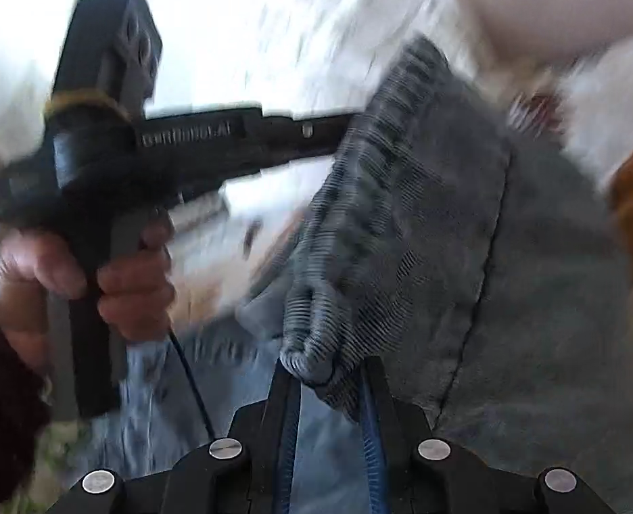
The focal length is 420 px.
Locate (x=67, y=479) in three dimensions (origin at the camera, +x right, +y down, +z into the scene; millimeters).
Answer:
(-285, 252, 361)

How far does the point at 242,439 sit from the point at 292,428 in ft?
0.043

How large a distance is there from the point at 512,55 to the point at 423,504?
499mm

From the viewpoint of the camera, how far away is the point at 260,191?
0.517m

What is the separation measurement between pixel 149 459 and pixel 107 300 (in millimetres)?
209

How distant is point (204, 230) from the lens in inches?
24.88

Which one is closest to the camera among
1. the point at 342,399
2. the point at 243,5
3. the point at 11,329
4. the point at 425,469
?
the point at 425,469

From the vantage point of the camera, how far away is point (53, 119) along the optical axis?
143 millimetres

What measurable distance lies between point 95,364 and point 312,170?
0.341 meters

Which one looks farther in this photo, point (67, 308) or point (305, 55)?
point (305, 55)

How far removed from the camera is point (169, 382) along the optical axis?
0.332 m

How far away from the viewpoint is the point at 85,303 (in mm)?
164

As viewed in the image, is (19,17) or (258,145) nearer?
(258,145)

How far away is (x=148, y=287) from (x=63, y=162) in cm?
7.0

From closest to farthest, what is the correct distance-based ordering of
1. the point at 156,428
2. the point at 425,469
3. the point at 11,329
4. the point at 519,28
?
the point at 425,469
the point at 11,329
the point at 156,428
the point at 519,28

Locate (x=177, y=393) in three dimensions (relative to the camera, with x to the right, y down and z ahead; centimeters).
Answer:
(-11.7, 11.4, 32.1)

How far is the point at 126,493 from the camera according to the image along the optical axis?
0.211ft

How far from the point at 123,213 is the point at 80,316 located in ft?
0.171

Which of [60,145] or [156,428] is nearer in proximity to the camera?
[60,145]

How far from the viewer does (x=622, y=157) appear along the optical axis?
0.250m

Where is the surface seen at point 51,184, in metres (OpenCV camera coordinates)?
(-0.106, -0.029, 0.139)

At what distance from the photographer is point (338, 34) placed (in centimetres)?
42.2

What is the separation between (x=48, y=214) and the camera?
0.472ft
